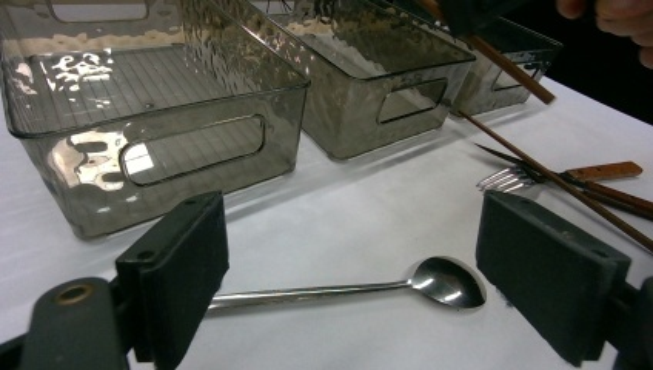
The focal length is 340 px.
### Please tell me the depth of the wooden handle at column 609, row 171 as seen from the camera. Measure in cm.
32.9 cm

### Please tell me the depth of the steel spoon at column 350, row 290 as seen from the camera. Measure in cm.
19.4 cm

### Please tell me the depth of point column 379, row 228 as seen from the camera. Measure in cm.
23.8 cm

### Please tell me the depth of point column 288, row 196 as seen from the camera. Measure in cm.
24.7 cm

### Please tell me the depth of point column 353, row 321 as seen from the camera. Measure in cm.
18.5 cm

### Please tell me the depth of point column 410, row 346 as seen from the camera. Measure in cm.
18.0 cm

